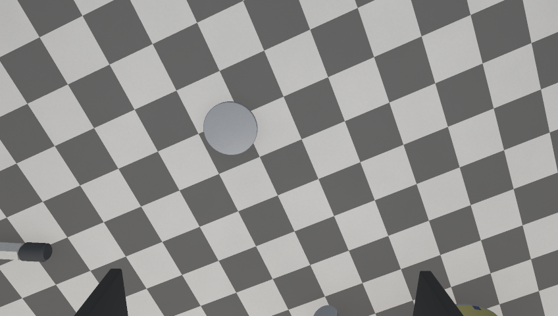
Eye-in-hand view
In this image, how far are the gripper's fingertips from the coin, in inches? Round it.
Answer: The separation between the fingertips and the coin measures 3 inches.
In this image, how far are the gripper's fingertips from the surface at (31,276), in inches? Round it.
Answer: The separation between the fingertips and the surface at (31,276) measures 5 inches.
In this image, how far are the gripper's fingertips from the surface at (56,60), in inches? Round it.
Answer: The separation between the fingertips and the surface at (56,60) measures 5 inches.
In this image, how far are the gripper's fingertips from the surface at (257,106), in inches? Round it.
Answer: The separation between the fingertips and the surface at (257,106) measures 3 inches.
